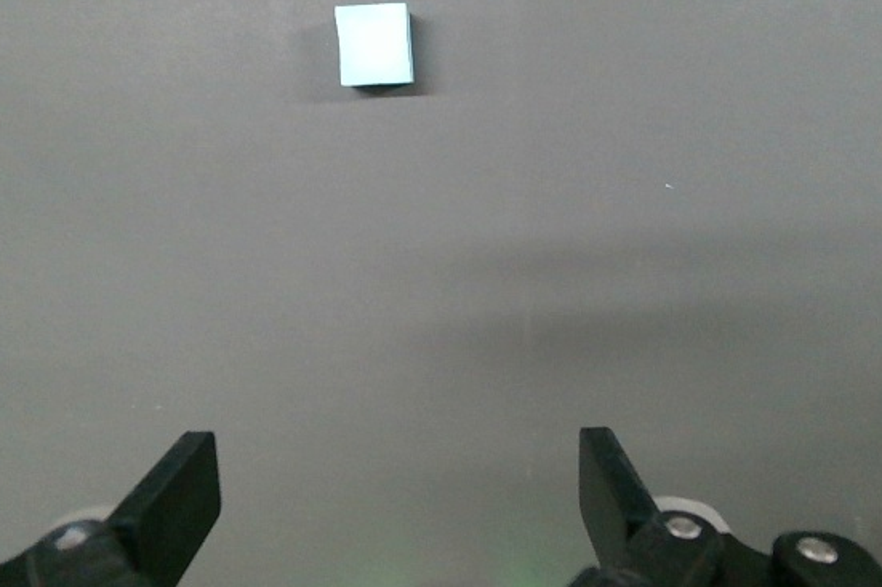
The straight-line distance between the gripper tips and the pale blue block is 16 inches.
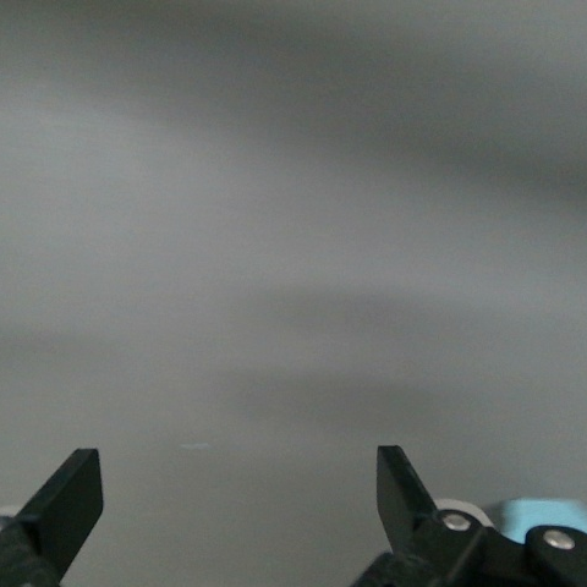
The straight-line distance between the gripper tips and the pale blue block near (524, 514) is 16 inches.
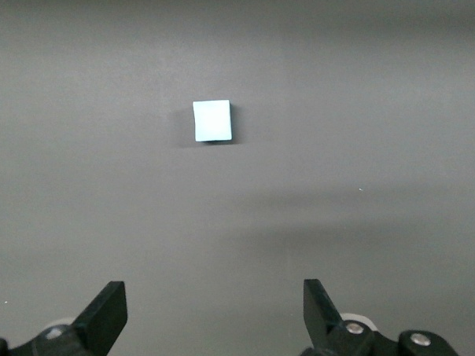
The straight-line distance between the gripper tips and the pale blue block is 14 inches.
